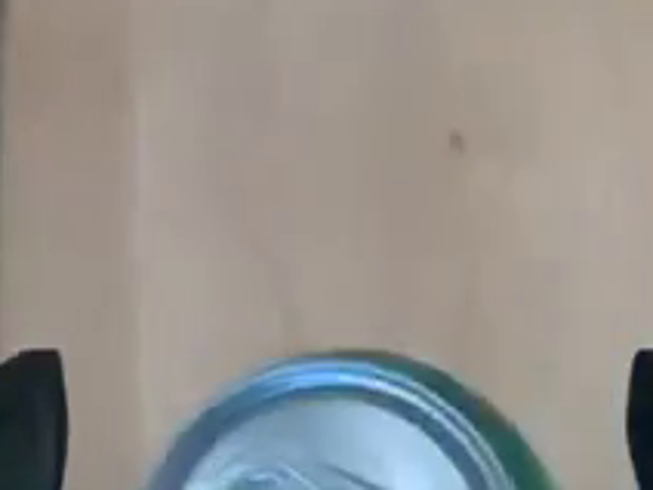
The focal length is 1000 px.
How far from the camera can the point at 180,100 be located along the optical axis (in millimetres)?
312

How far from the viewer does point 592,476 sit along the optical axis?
0.819 ft

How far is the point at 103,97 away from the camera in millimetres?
318

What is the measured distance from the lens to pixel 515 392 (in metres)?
0.260

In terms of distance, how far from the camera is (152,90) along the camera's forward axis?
0.315 meters

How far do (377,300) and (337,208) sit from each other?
0.030m

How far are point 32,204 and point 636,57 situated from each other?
0.604ft

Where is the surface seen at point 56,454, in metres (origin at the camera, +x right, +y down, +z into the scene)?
(-0.026, 0.020, 0.094)

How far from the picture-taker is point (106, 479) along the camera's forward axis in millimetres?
275

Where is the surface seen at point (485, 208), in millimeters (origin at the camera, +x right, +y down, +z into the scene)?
(43, -10, 279)

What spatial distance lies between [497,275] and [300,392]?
0.459ft

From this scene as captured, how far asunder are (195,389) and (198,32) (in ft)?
0.378

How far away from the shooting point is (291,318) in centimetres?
27.9

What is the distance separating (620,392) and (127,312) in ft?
0.446

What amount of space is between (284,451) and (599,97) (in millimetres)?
179

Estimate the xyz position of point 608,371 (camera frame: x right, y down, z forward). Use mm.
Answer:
(70, 31, 257)

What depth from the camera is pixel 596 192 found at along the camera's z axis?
0.274 metres

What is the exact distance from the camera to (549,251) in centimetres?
27.1
